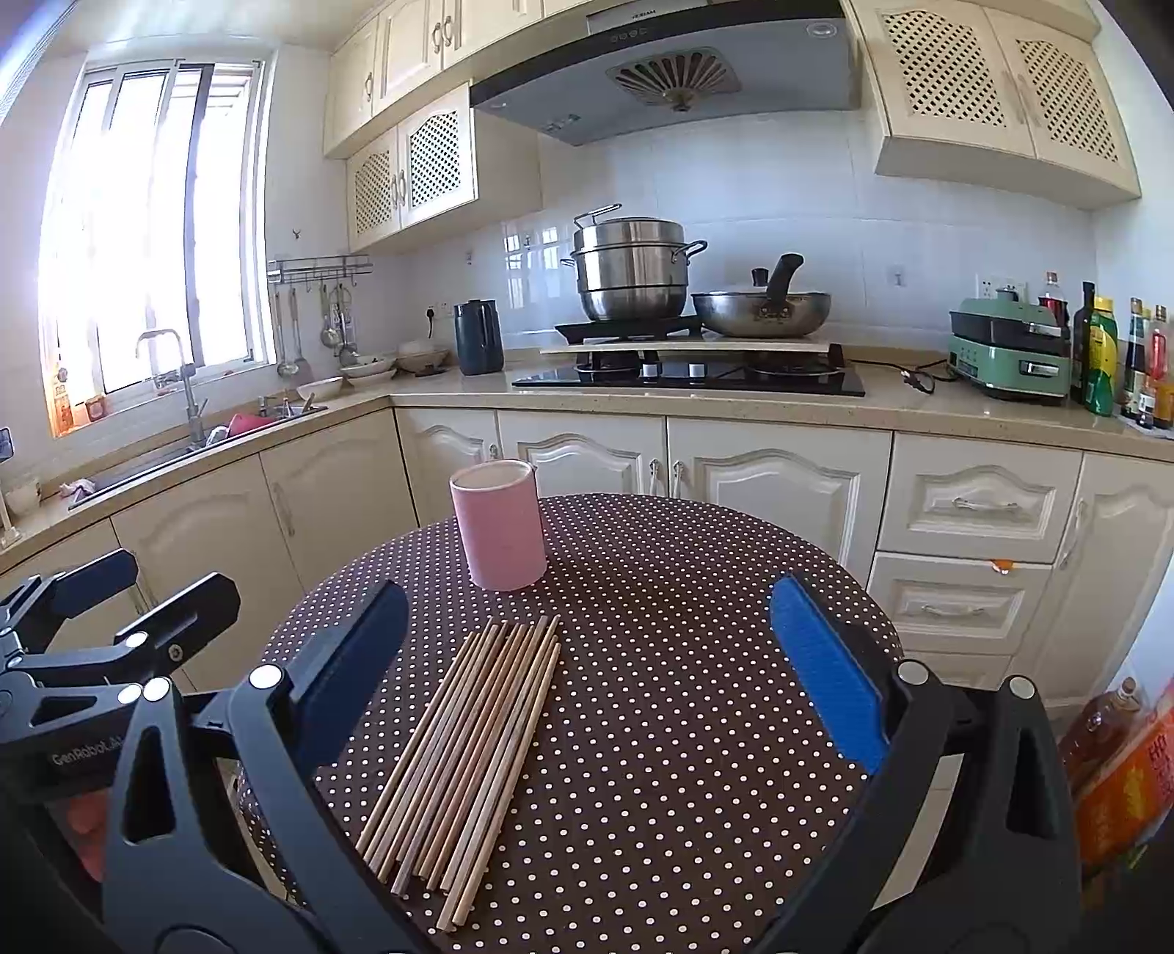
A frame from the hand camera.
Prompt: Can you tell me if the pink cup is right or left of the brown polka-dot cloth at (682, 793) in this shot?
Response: left

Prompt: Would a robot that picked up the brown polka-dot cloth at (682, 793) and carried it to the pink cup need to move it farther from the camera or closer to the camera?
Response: farther

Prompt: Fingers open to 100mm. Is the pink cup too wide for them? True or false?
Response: False

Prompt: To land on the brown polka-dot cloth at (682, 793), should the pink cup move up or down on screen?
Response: down

